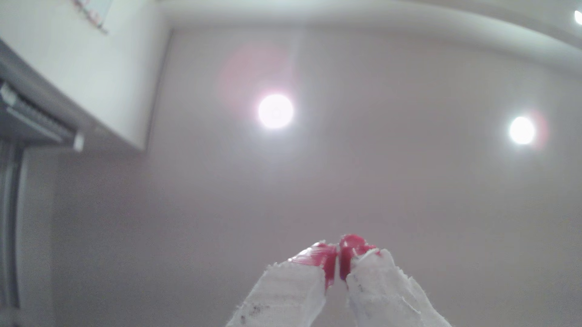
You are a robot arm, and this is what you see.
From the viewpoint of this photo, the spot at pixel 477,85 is 60.1 cm away.
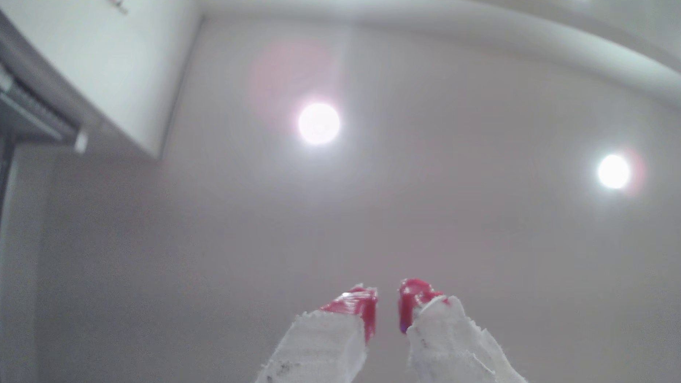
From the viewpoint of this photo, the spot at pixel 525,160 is 65.5 cm away.
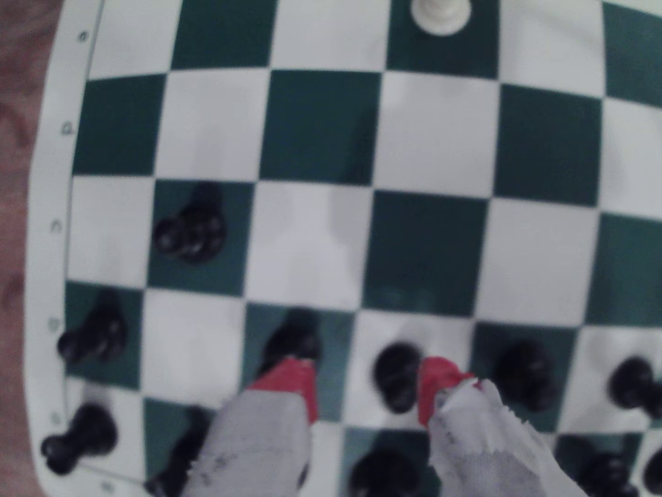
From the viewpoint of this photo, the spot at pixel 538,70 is 16.6 cm away.
